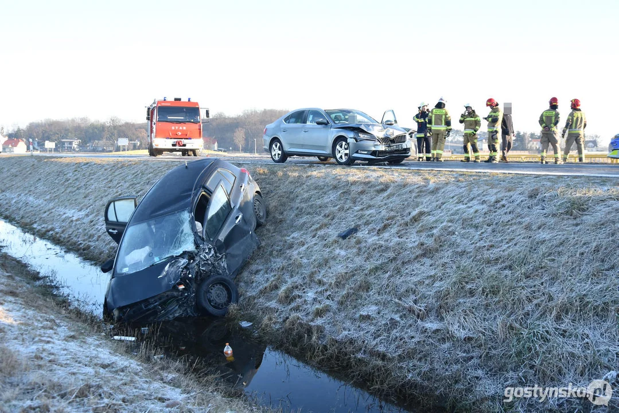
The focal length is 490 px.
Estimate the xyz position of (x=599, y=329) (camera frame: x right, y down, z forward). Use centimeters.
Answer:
(295, 125, 501)

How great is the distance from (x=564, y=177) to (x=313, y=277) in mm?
4819

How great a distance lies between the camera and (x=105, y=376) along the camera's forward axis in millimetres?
4805

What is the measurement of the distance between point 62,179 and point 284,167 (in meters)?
12.4

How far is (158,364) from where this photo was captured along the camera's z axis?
5977 millimetres

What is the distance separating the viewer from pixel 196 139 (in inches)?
930

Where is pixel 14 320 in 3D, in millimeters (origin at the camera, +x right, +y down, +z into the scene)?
(-3682, 1429, 6145)

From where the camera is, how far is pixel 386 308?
6.88 metres

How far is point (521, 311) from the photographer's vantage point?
562cm

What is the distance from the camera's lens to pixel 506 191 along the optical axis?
26.3 ft

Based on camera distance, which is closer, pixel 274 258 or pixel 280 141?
pixel 274 258

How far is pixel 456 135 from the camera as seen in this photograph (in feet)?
136

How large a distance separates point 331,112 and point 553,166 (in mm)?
5842

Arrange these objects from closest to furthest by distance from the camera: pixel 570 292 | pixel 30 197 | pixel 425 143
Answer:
pixel 570 292
pixel 425 143
pixel 30 197

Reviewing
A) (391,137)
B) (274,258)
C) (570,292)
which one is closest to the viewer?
(570,292)

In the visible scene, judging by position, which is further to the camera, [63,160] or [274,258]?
[63,160]

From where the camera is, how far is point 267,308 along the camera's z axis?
8.22m

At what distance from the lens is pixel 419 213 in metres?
8.49

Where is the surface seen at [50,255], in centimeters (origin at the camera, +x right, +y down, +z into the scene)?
(-673, 128, 1280)

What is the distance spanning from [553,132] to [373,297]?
987 centimetres

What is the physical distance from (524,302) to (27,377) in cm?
514

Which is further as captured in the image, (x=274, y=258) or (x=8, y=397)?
(x=274, y=258)

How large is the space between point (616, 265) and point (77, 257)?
11.8m
